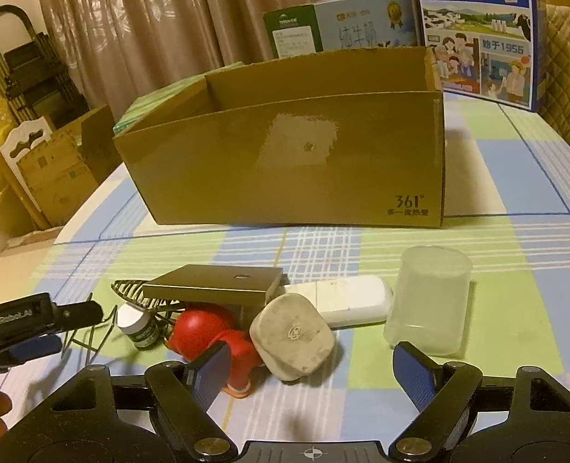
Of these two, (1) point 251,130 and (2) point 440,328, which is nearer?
(2) point 440,328

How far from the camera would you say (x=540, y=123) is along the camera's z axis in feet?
1.36

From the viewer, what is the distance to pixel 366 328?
0.23 m

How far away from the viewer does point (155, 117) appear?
39.9cm

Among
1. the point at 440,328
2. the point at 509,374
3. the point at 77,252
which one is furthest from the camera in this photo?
the point at 77,252

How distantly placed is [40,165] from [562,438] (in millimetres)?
1497

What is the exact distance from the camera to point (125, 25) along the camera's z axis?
1.37 metres

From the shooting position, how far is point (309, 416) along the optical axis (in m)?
0.19

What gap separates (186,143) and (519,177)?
360mm

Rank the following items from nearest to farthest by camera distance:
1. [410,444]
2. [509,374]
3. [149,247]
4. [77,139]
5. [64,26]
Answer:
[410,444] → [509,374] → [149,247] → [77,139] → [64,26]

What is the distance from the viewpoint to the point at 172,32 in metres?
1.38

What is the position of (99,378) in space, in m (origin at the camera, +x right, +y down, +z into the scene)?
(-0.050, 0.037, 0.075)

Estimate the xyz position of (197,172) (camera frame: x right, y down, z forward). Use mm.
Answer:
(-88, -60, 338)

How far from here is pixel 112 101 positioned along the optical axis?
5.418 ft

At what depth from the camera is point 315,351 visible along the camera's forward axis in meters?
0.20

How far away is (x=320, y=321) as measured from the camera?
0.21m

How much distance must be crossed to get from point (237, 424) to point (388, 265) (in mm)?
170

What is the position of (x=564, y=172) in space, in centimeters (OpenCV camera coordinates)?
(33.3, -8.3, 31.1)

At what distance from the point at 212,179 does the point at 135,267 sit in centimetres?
13.5

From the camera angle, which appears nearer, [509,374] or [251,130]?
[509,374]

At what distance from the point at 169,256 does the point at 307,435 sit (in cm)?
25.0

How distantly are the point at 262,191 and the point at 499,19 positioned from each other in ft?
1.59

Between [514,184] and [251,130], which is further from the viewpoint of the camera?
[514,184]
